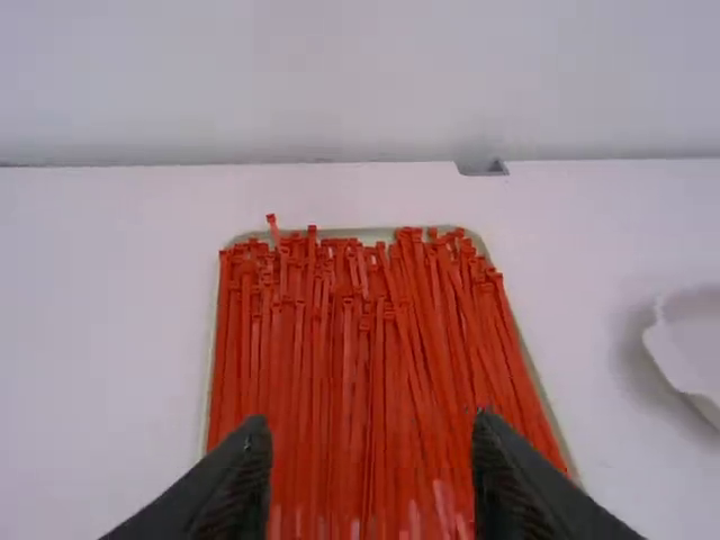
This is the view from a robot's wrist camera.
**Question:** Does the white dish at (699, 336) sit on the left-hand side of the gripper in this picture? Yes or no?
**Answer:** No

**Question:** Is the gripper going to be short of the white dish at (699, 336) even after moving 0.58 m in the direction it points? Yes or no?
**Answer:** No

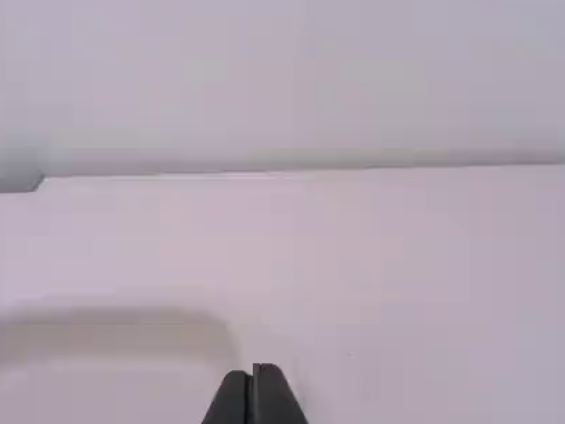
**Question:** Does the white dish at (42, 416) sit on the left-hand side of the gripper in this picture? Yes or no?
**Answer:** Yes

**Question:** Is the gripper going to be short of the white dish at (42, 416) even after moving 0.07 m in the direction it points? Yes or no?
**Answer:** Yes

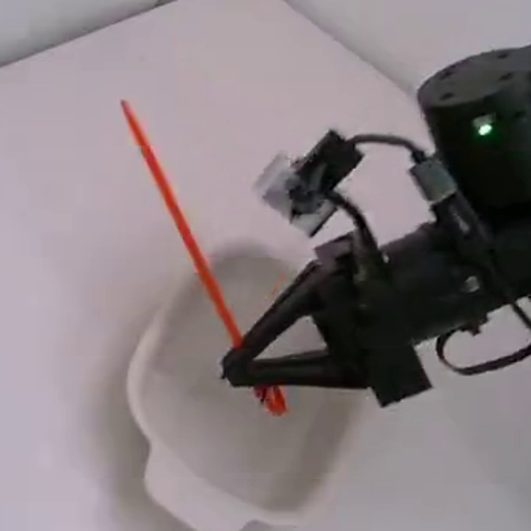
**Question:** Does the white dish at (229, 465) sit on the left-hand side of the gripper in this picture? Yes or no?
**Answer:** Yes

